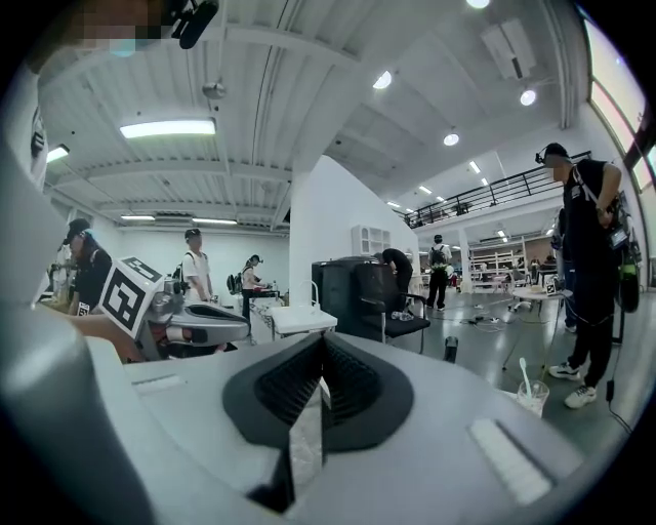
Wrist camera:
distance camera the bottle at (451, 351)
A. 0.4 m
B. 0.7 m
A. 0.4 m
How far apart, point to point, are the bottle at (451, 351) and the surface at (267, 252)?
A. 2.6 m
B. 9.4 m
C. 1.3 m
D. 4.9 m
D. 4.9 m
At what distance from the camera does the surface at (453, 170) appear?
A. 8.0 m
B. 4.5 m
B. 4.5 m
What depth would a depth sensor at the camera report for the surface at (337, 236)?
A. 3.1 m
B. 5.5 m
A. 3.1 m
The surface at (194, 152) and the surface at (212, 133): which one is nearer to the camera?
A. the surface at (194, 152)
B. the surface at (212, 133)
B. the surface at (212, 133)
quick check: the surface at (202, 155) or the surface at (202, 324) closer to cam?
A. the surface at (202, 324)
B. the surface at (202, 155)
A. the surface at (202, 324)
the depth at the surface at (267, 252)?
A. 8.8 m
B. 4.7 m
B. 4.7 m
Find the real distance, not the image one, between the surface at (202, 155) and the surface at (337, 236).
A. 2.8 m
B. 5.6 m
A. 2.8 m
